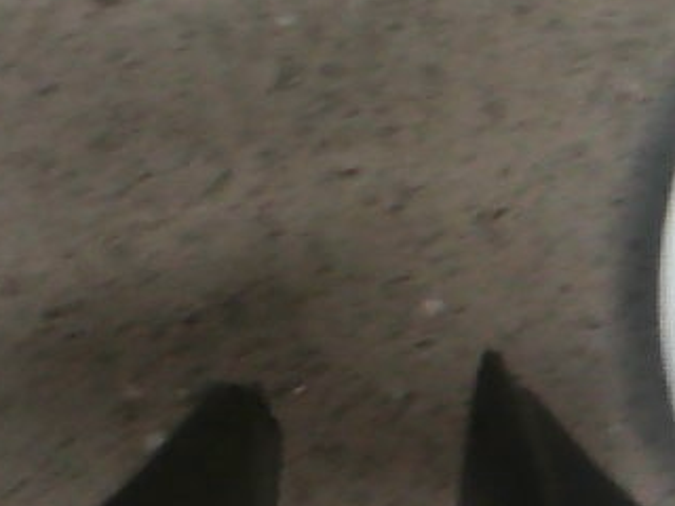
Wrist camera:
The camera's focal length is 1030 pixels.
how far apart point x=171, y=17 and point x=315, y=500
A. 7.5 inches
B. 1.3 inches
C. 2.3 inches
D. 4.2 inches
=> D
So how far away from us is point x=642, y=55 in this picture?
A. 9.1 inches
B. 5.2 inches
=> A
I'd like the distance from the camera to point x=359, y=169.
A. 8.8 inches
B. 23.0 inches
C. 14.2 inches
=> A
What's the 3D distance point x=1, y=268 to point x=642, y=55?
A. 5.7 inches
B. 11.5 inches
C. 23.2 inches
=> A
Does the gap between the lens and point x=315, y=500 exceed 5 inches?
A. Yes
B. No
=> A
